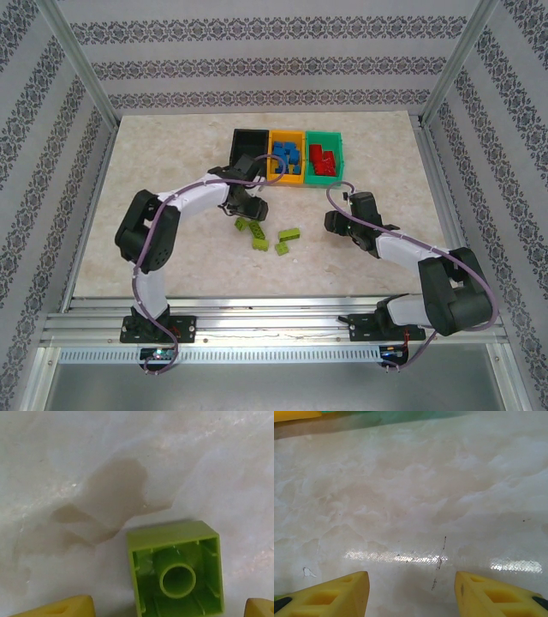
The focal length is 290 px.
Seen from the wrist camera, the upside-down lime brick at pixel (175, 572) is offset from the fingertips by 2 mm to the right.
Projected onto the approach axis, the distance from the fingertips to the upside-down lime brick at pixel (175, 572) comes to 19 mm.
